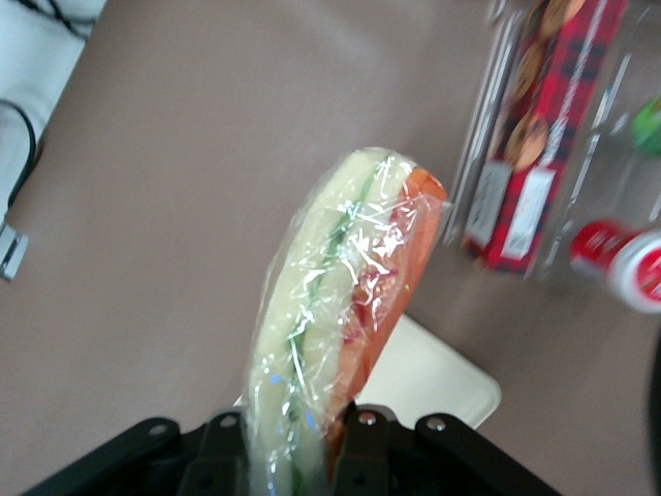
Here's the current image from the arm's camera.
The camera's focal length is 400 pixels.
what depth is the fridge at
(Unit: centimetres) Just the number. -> fridge not visible
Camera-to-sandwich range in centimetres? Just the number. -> 13.0
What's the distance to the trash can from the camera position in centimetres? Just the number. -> no trash can in view
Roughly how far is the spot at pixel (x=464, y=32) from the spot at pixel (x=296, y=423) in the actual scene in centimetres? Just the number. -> 42.1
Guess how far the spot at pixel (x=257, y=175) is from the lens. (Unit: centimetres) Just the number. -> 45.8
